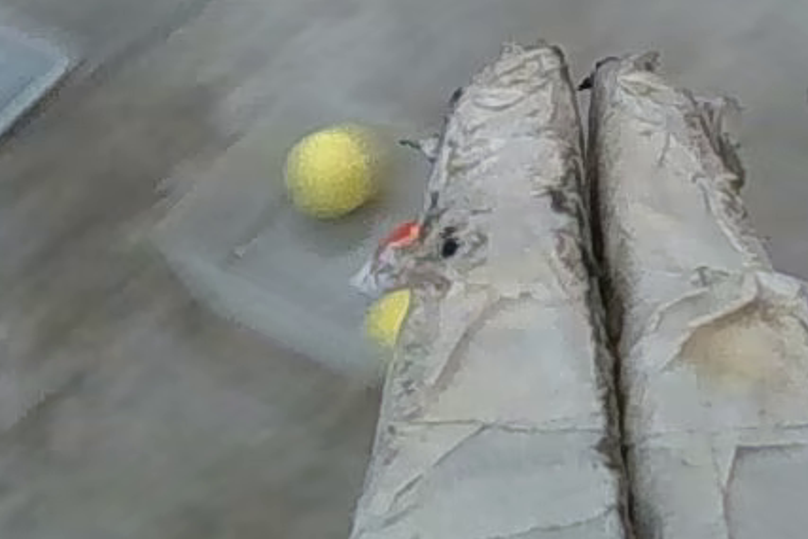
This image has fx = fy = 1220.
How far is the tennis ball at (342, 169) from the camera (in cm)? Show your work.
True size ≈ 7.4 cm
Edge pixels: (286, 184), (381, 160)
Apparent size = √((381 - 286)² + (184 - 160)²) = 98 px
Depth = focal length · true size / apparent size = 1220 · 7.4 / 98 = 92.1 cm
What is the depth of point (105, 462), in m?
0.818
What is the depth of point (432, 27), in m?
1.091
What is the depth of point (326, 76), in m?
1.052
